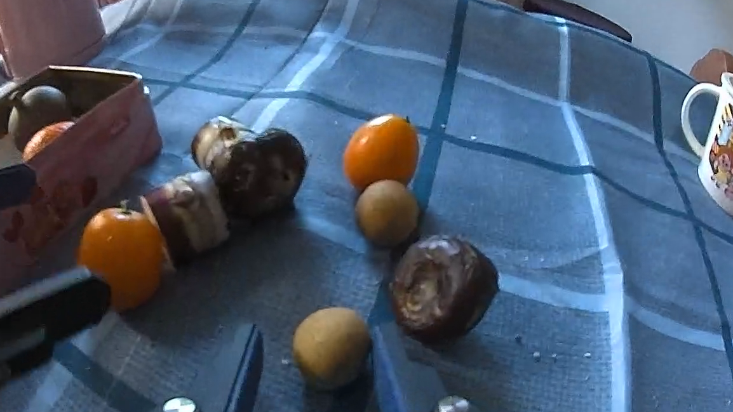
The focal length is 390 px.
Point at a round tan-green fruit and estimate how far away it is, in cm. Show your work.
Location: (331, 346)
Endpoints: (323, 309), (340, 387)
Size in pixels = √((340 - 323)² + (387 - 309)²) = 80 px
Physical size ≈ 2.5 cm
Distance = focal length · physical size / size in pixels = 390 · 2.5 / 80 = 12.2 cm
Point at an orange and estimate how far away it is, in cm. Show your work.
Location: (380, 151)
Endpoints: (343, 157), (418, 146)
Size in pixels = √((418 - 343)² + (157 - 146)²) = 76 px
Physical size ≈ 3.6 cm
Distance = focal length · physical size / size in pixels = 390 · 3.6 / 76 = 18.5 cm
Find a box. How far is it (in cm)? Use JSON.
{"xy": [9, 234], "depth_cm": 14.7}
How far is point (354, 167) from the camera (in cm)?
17.8
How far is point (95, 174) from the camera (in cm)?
18.6
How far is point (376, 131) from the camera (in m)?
0.169
